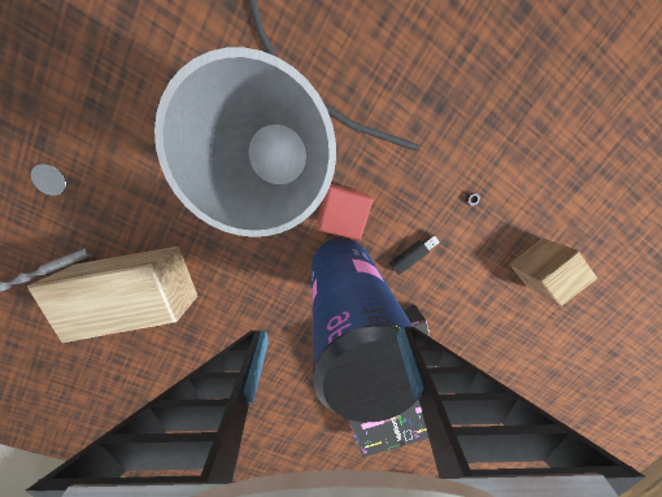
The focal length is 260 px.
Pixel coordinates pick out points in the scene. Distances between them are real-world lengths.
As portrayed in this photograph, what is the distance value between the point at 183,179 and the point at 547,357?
390mm

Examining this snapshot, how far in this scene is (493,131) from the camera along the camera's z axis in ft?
0.69

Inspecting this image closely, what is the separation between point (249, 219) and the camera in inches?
4.97

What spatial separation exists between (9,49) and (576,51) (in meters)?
0.40

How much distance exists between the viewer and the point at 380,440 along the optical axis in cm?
27.6

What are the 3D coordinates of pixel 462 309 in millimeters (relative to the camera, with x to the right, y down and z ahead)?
(133, 62, 265)

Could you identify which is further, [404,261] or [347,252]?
[404,261]

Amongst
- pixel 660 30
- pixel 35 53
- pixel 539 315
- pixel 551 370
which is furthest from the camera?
pixel 551 370

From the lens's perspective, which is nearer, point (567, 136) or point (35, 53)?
point (35, 53)

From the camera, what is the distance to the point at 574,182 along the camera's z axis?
9.06 inches

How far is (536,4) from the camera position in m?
0.18

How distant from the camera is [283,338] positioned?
25.9cm

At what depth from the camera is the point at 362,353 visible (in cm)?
10.6

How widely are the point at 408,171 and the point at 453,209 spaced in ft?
0.18

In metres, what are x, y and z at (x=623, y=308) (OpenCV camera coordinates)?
(0.315, 0.064, 0.281)

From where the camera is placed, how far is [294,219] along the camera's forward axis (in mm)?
115

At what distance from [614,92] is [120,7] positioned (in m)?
0.37
